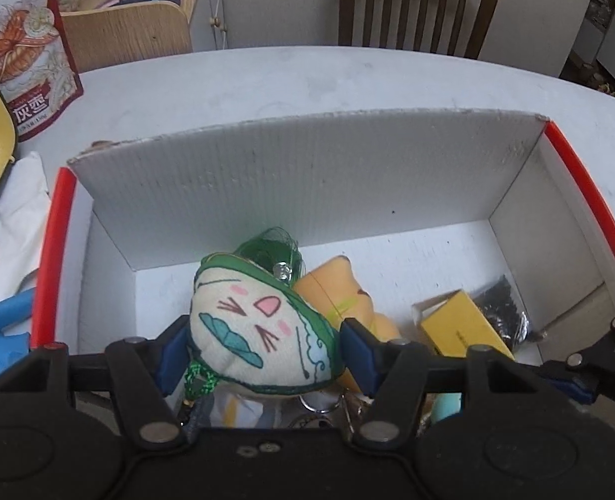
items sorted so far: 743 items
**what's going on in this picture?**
a black gripper with blue fingertips is holding a green and white plush with a cartoon face over an open white box with red edges, which has other small items in it and sits on a white table.

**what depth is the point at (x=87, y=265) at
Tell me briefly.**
Close to 15.6 cm.

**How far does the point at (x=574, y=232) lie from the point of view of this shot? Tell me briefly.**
Around 18.0 cm.

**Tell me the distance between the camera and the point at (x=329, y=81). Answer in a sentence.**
It's 35.6 cm away.

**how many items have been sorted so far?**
743 items

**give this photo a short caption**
gripper holding a smiley plush over a box

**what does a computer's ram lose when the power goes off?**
the data stored in it

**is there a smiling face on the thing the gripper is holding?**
yes, there is

